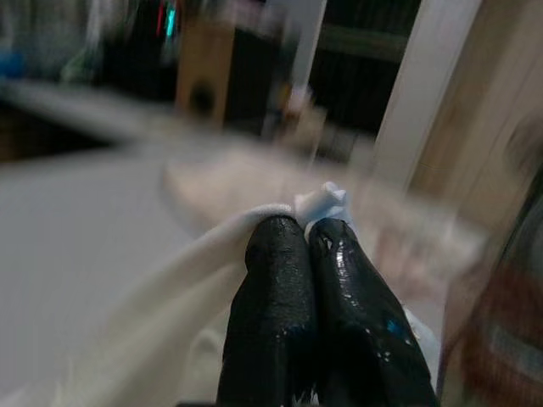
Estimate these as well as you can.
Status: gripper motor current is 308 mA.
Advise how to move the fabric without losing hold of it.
keep a firm grip, lift slowly

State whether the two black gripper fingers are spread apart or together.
close together

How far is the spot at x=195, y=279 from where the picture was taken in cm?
Roughly 11.2 cm from the viewpoint.

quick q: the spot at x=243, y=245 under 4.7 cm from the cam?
no

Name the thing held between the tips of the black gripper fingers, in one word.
cloth

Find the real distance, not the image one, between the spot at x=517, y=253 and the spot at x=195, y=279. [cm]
107.6 cm

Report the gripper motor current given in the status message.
308 mA

